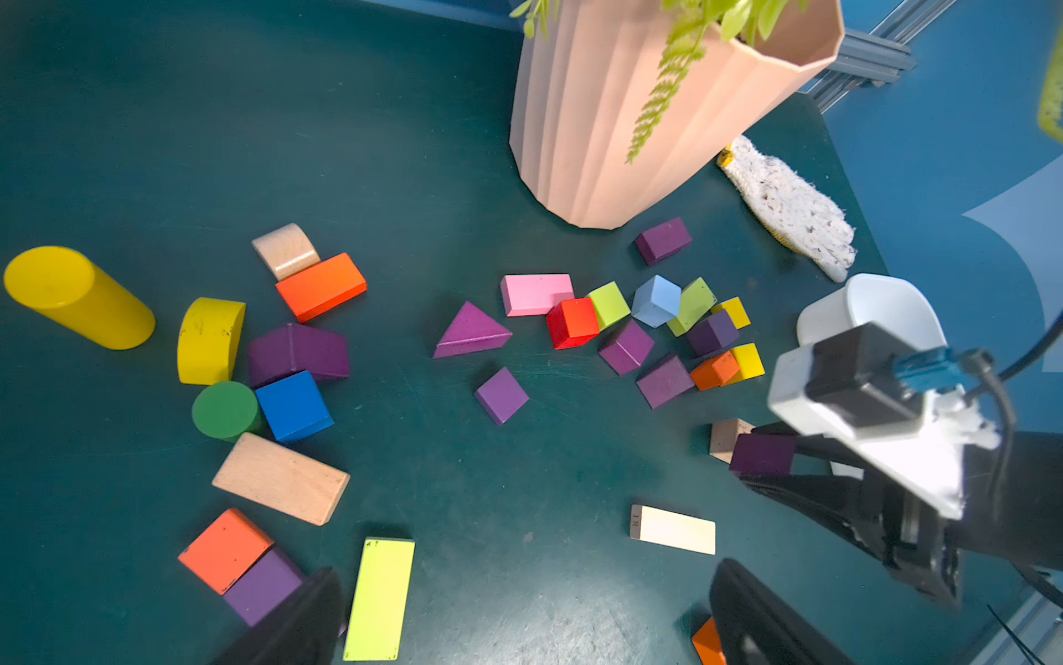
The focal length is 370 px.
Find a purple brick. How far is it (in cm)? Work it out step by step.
Location: (500, 393)
Edge pixels: (488, 379), (514, 413)
Span in the image = √((514 - 488)² + (413 - 379)²) = 43 px
True span ≈ 3.0 cm
Depth = focal length · true span / span in the image = 370 · 3.0 / 43 = 25.8 cm
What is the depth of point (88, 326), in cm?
18.7
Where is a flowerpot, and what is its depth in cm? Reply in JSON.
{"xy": [588, 75], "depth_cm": 22.7}
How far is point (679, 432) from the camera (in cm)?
34.1
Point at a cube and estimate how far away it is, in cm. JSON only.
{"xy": [293, 405], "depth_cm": 21.4}
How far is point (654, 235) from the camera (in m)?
0.367
